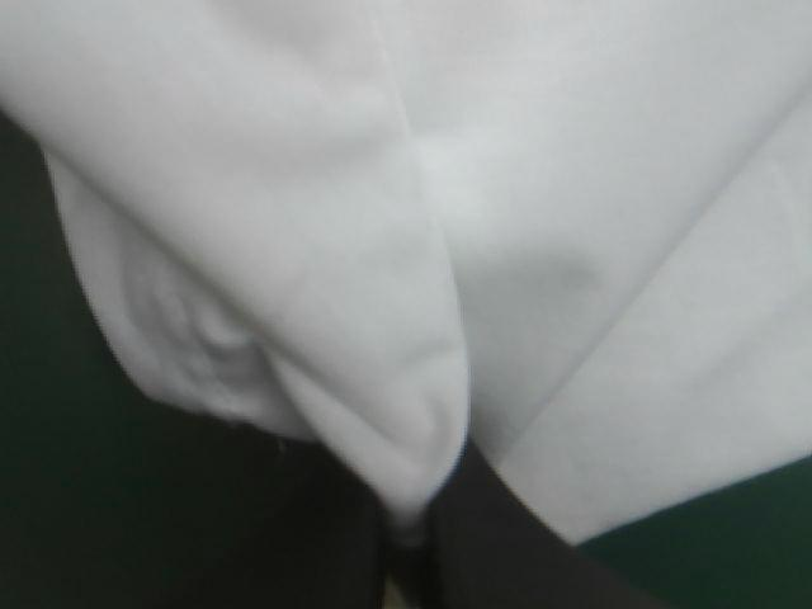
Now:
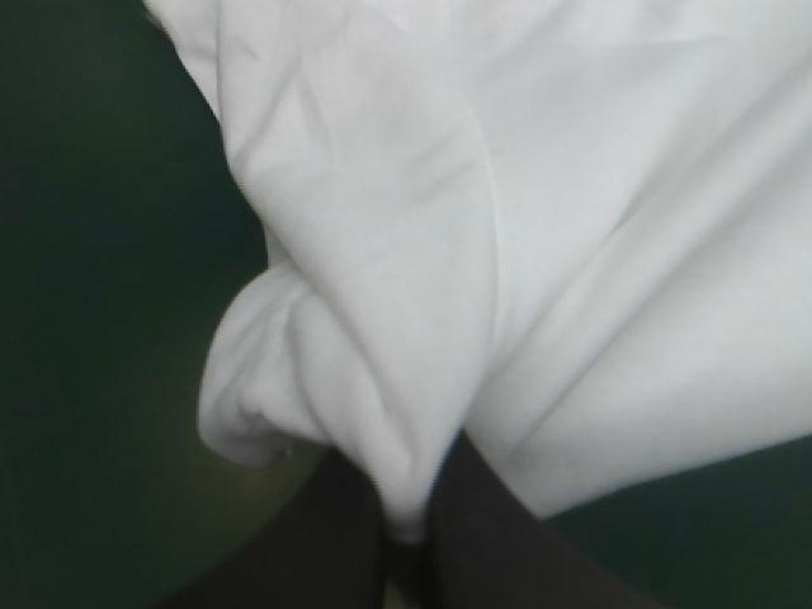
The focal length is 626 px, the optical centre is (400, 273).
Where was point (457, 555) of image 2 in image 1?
on the gripper
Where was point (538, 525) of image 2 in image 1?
on the gripper
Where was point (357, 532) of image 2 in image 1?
on the gripper
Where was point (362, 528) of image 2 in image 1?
on the gripper
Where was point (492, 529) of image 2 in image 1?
on the gripper
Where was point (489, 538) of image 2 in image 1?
on the gripper
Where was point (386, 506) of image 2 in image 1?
on the gripper
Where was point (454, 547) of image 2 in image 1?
on the gripper
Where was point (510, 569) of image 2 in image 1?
on the gripper
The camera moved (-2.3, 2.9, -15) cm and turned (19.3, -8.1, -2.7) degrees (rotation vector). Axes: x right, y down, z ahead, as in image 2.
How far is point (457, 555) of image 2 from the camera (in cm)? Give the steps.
Match in image 1: it moves with the camera, so can't triangulate
Depth ≈ 6.8 cm
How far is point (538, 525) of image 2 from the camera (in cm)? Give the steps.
Match in image 1: it moves with the camera, so can't triangulate
Depth ≈ 7.5 cm
